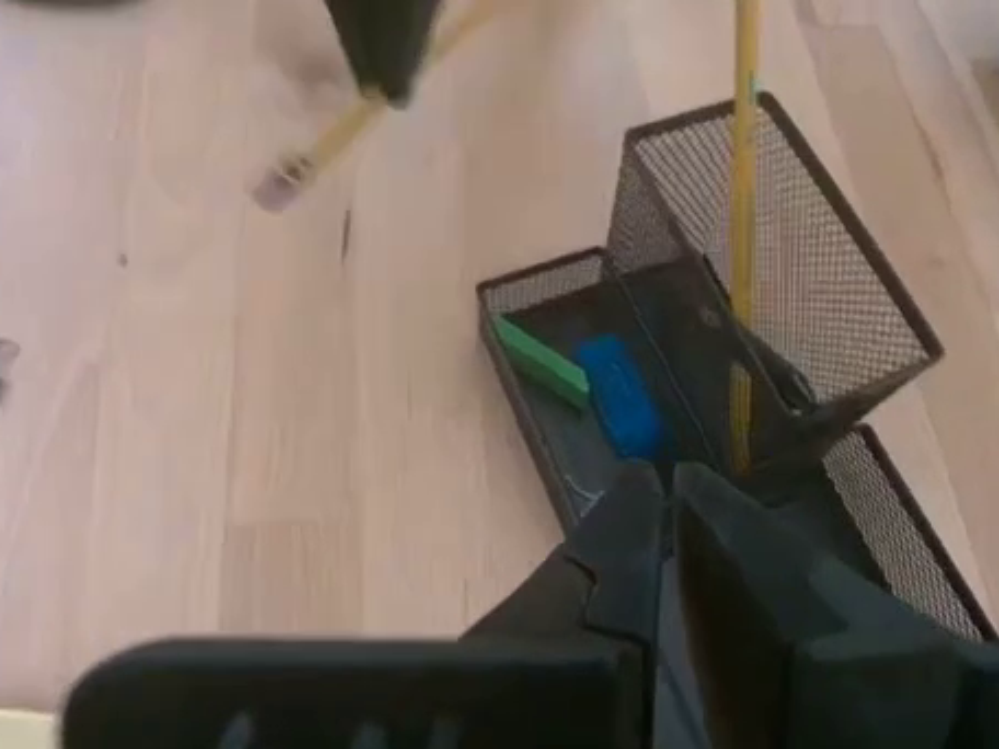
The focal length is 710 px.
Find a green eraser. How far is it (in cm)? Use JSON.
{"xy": [542, 364], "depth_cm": 26.5}
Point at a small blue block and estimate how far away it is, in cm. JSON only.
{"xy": [625, 406], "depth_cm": 27.6}
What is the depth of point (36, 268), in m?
0.28
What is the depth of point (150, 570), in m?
0.24
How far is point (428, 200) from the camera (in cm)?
31.4
